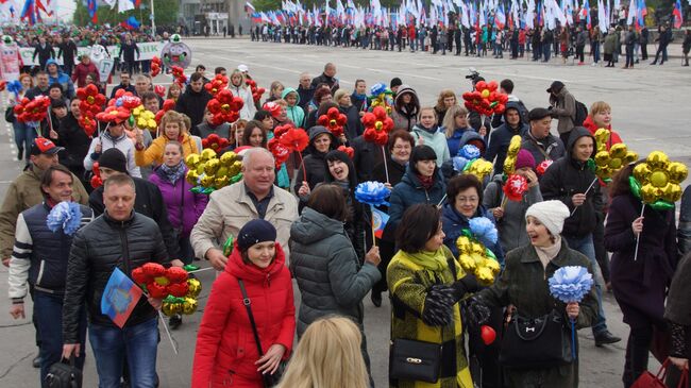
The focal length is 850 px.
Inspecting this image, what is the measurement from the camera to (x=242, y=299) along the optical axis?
4.46 metres

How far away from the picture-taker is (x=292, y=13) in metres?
76.6

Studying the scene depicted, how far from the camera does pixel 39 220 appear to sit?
221 inches

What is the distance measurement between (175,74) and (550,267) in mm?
11671

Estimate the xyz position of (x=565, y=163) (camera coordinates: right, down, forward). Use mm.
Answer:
(1808, -254, 7039)

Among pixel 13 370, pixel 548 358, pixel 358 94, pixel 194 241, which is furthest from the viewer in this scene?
pixel 358 94

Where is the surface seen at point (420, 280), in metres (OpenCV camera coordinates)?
(0.42, 0.48, 4.75)

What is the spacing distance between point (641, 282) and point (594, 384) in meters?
0.94

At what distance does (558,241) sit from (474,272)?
51 centimetres

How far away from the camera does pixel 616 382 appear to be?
624 cm

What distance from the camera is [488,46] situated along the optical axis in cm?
5306

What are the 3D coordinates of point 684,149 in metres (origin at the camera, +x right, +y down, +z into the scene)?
(6.25, -0.82, 15.78)

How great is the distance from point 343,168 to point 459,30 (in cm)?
4456

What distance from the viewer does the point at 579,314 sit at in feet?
15.6

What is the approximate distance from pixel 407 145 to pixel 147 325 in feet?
11.4

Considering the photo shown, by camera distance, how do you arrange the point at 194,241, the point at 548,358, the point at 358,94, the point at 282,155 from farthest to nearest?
1. the point at 358,94
2. the point at 282,155
3. the point at 194,241
4. the point at 548,358

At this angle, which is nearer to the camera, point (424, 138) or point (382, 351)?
point (382, 351)

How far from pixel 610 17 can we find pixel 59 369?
4289cm

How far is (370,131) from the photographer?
853cm

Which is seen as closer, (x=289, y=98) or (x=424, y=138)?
(x=424, y=138)

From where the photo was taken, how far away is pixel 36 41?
1442 inches

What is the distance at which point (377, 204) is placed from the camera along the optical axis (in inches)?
248

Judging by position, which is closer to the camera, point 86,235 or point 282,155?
point 86,235
